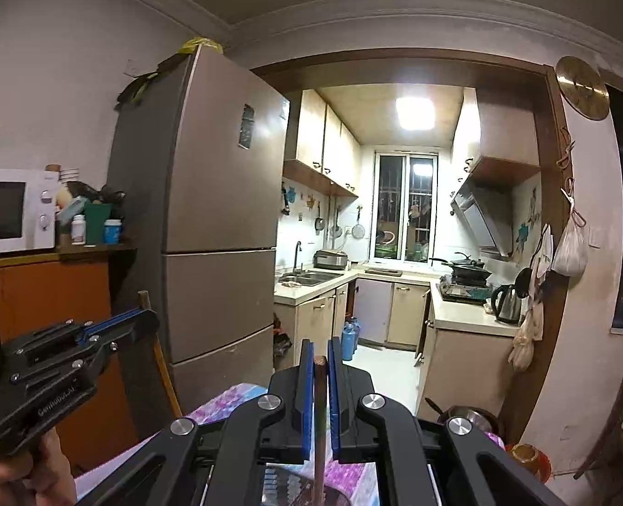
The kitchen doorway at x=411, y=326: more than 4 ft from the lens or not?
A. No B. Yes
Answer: B.
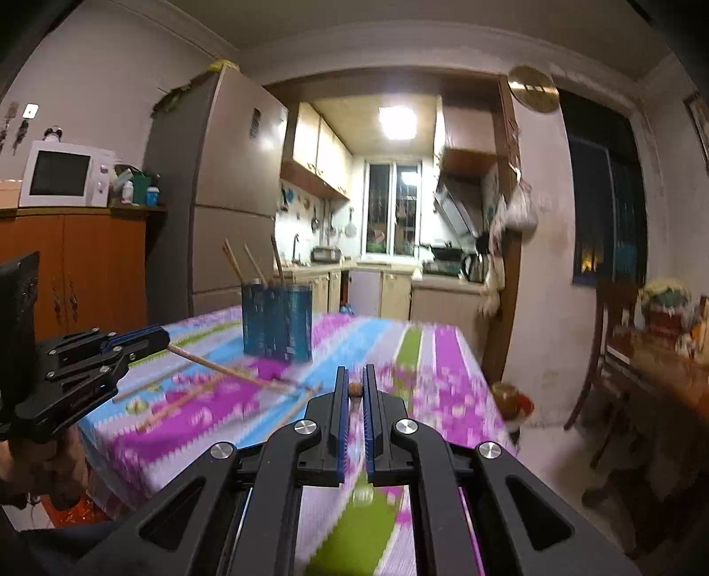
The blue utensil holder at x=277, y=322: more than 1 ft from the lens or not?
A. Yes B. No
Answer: A.
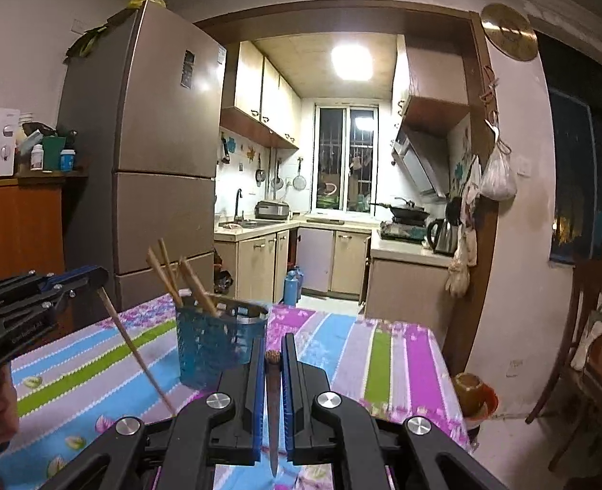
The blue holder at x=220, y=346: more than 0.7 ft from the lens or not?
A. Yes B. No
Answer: A.
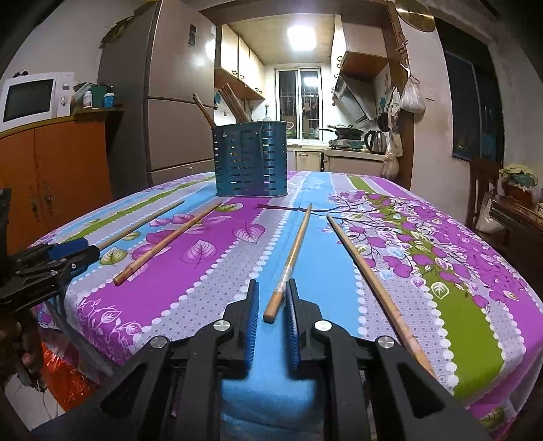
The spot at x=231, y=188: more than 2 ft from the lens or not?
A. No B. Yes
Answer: A.
